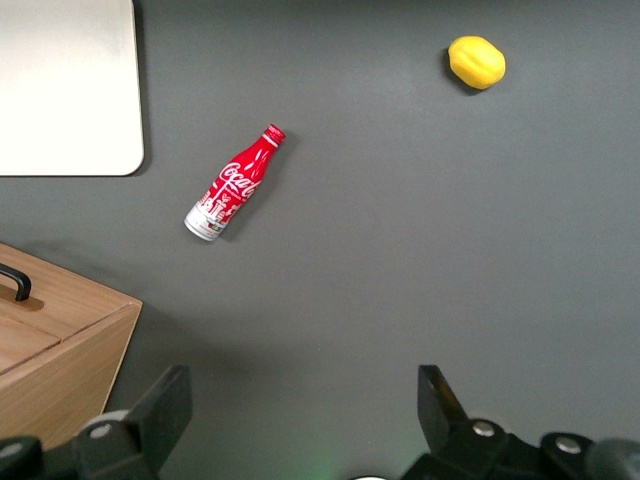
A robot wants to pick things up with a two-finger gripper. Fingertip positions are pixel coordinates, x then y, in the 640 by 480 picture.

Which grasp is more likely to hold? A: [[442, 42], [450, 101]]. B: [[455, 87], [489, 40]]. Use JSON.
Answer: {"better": "B", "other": "slips"}

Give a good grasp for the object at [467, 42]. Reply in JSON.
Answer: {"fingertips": [[466, 34], [479, 93]]}

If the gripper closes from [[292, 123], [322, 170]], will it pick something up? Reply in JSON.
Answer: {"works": false, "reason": "misses"}

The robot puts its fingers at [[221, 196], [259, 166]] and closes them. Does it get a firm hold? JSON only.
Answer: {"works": false, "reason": "too_narrow"}

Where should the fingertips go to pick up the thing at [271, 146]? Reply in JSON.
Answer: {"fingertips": [[220, 165], [259, 197]]}

